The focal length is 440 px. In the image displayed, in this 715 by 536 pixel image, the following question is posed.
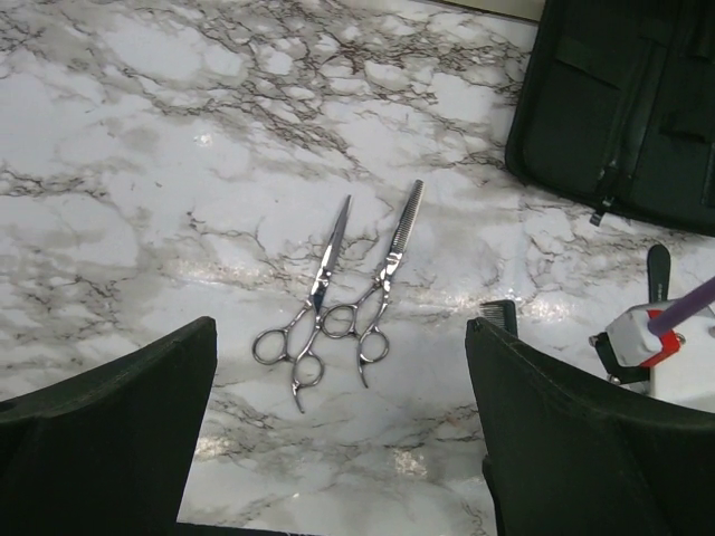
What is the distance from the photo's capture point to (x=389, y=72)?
37.2cm

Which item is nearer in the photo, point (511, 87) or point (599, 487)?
point (599, 487)

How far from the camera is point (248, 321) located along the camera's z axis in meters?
0.329

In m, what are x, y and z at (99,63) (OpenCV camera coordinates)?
(-0.207, -0.167, 0.344)

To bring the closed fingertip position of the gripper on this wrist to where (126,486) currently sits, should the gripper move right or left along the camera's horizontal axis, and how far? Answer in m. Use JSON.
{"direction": "left", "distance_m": 0.043}

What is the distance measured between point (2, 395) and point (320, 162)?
0.930ft

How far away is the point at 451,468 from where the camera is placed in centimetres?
33.0

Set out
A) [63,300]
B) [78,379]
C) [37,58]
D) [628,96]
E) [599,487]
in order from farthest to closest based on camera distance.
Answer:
[628,96]
[37,58]
[63,300]
[78,379]
[599,487]

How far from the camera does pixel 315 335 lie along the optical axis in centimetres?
32.6

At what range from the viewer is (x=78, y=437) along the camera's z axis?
0.076 meters

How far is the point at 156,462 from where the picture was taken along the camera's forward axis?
105 millimetres

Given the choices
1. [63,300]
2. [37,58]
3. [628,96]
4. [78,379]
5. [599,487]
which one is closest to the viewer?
[599,487]

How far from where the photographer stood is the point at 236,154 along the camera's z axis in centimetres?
34.6

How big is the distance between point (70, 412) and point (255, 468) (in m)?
0.269

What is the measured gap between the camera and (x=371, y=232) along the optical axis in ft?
1.147

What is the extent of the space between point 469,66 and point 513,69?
4.0cm

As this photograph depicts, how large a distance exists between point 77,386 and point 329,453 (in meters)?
0.261

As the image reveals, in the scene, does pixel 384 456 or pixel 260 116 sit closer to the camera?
pixel 384 456

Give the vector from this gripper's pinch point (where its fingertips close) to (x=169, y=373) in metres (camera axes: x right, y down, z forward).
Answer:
(-0.043, 0.007, -0.038)

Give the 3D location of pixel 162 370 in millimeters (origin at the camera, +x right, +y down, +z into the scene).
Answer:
(-49, 24, 107)

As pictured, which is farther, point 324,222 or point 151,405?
point 324,222

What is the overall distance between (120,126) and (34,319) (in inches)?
6.21

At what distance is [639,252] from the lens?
37.5cm

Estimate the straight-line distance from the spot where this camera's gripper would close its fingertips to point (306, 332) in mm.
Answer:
187

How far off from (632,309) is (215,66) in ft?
1.127

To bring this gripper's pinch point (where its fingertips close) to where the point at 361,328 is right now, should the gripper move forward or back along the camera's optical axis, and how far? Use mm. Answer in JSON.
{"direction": "forward", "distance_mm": 188}

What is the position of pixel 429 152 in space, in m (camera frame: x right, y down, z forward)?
(0.058, -0.101, 0.366)
